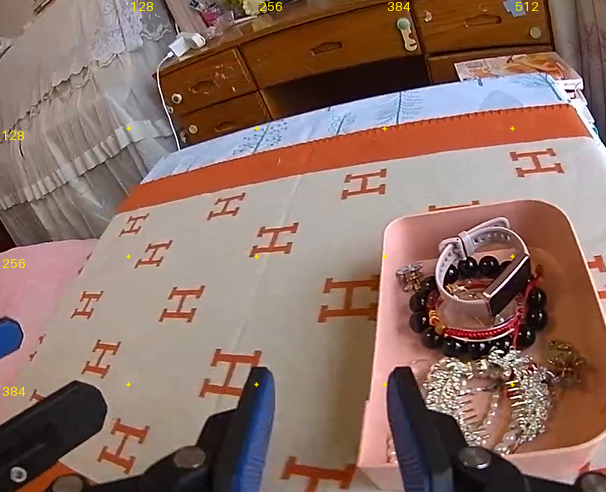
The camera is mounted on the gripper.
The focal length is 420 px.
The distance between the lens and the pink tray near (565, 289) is 0.23 meters.
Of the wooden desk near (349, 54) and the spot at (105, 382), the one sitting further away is the wooden desk near (349, 54).
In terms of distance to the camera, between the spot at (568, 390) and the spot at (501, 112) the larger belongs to the spot at (501, 112).
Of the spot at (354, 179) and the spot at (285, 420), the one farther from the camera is the spot at (354, 179).
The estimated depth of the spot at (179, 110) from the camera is 1.29 meters.
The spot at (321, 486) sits 0.21 meters from the camera.
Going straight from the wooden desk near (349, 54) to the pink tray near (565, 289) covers 0.95 meters.
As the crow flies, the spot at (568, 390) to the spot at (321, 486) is 0.15 meters.
